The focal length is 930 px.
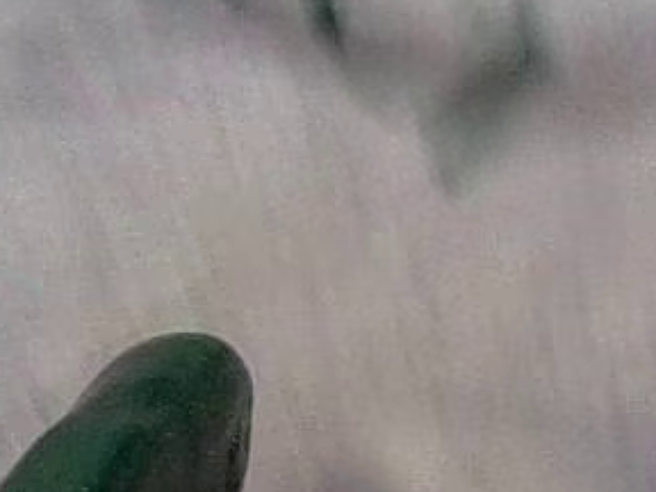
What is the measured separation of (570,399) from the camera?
12.2cm

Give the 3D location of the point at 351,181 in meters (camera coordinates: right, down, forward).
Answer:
(0.005, -0.011, 0.163)

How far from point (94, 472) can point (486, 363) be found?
0.233 feet

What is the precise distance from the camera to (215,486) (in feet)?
0.301

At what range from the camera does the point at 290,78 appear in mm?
186

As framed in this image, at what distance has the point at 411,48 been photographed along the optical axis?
0.588 feet

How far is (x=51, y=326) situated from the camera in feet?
0.540

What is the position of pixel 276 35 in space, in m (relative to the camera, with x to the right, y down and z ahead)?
(-0.009, -0.042, 0.197)

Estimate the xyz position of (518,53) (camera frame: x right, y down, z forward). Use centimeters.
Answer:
(3.5, -3.5, 16.9)

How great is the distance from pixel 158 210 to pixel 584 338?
0.270 feet

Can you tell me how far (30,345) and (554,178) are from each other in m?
0.091

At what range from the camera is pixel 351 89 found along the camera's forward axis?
178 mm

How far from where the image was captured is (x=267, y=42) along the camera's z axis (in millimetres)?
196

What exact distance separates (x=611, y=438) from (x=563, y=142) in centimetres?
5.4

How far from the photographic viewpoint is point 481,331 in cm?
13.4

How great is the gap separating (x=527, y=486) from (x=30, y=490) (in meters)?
0.069

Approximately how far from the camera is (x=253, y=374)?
5.64 inches
